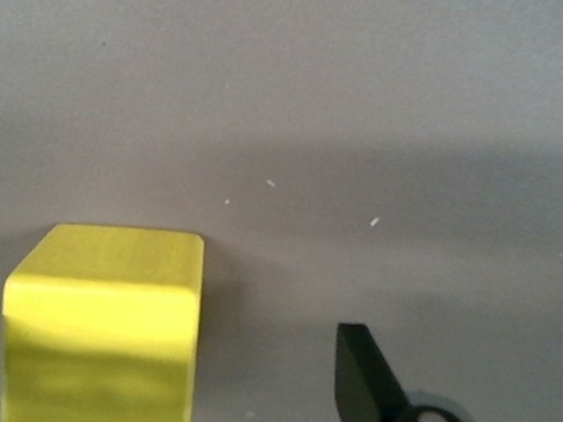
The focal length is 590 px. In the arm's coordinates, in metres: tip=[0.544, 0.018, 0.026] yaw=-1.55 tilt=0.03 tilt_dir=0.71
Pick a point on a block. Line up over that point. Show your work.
Block: at (102, 366)
Where the gripper would land: (169, 337)
Error right in the picture: about -0.015 m
Error up in the picture: about 0.000 m
Picture right, in the arm's axes = (cos(yaw), sin(yaw)) = (cos(-1.55), sin(-1.55)) = (0.021, -1.000)
Picture up, in the arm's axes = (-sin(yaw), cos(yaw)) = (1.000, 0.021)
Move = error right * picture right + error up * picture up = -0.015 * (0.021, -1.000) + 0.000 * (1.000, 0.021) = (0.000, 0.015) m
New position = tip + move = (0.544, 0.018) + (0.000, 0.015) = (0.544, 0.033) m
Distance to move = sqrt(0.000^2 + 0.015^2) = 0.015 m
Lined up to begin with (within 0.02 m)? 0.015 < 0.02, so yes
